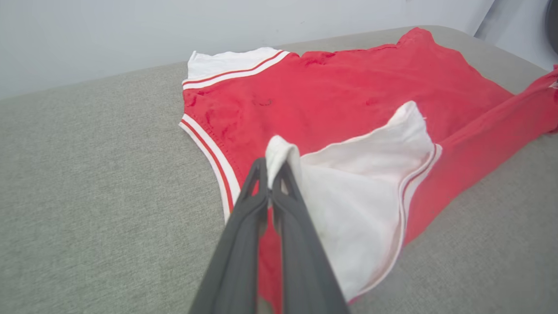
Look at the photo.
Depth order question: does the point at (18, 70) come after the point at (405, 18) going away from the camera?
no

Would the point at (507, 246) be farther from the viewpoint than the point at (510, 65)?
no

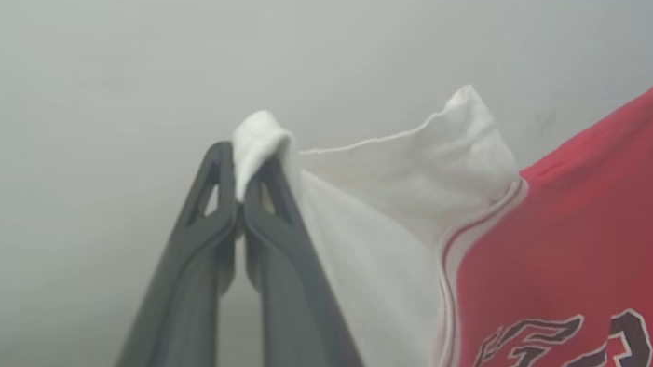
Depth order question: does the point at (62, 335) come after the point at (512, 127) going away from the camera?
no

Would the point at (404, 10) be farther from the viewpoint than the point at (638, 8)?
no

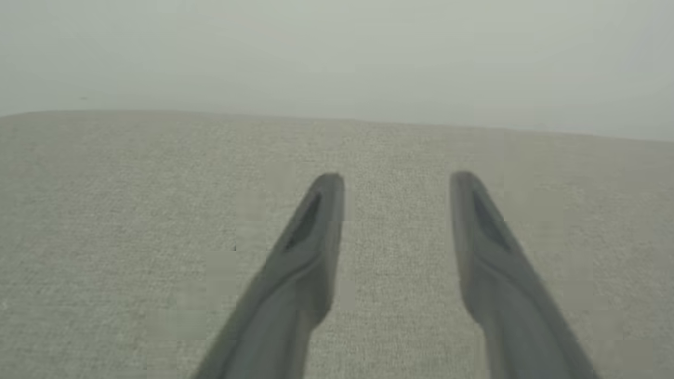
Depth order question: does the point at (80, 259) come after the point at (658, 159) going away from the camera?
no

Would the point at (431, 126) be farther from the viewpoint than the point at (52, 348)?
yes

